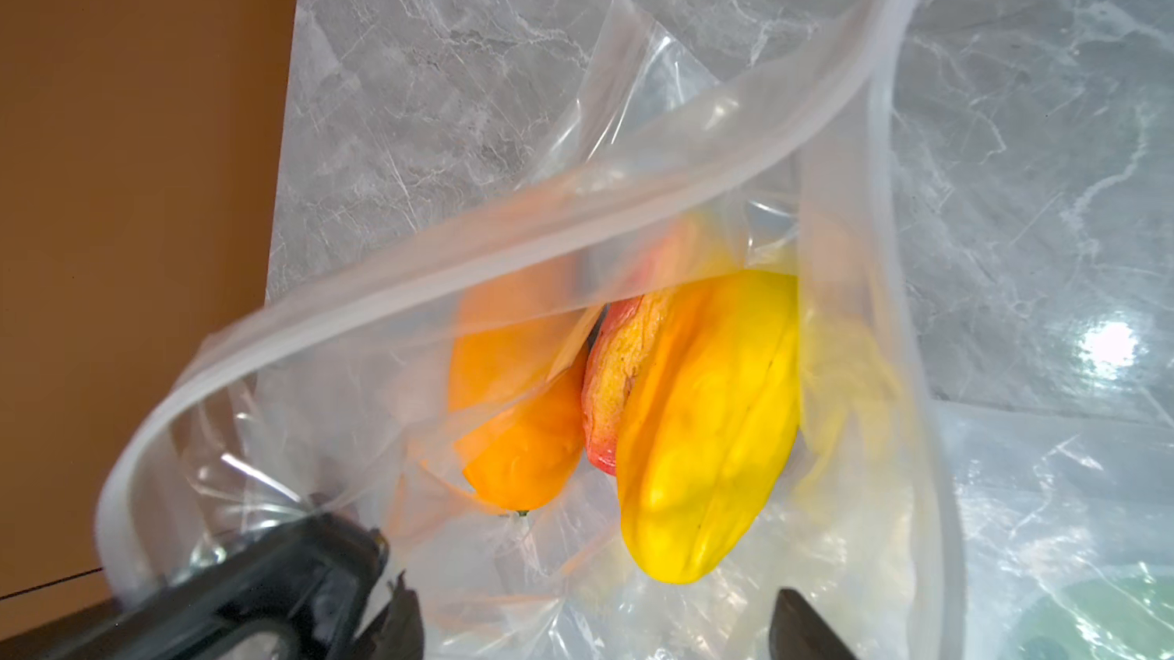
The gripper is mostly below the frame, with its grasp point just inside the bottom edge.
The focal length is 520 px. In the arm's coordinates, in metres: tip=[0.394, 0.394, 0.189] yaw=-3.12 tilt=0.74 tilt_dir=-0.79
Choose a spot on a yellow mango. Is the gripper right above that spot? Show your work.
Yellow mango: pixel (708, 422)
Where the gripper would land: (756, 494)
Gap right in the image ≈ -0.013 m
Gap up in the image ≈ 0.023 m
Image right, in the arm's axes = (cos(yaw), sin(yaw)) = (cos(-3.12), sin(-3.12)) = (-1.000, -0.022)
Image up, in the arm's axes = (-sin(yaw), cos(yaw)) = (0.022, -1.000)
Move = gap right × image right + gap up × image up = -0.013 × (-1.000, -0.022) + 0.023 × (0.022, -1.000) = (0.014, -0.023) m
Goal = tip + move = (0.394, 0.394) + (0.014, -0.023) = (0.408, 0.371) m
Distance to move = √(0.014² + (-0.023)²) = 0.027 m
Lined up (within 0.02 m)? 0.027 ≥ 0.02, so no
